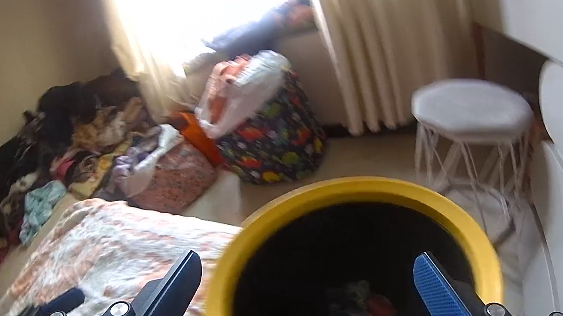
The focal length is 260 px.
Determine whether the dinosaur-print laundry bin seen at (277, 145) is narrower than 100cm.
Yep.
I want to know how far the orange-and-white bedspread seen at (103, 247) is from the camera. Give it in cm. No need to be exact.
Roughly 39cm from the viewpoint.
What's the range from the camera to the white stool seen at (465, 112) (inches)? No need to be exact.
Maybe 22in.
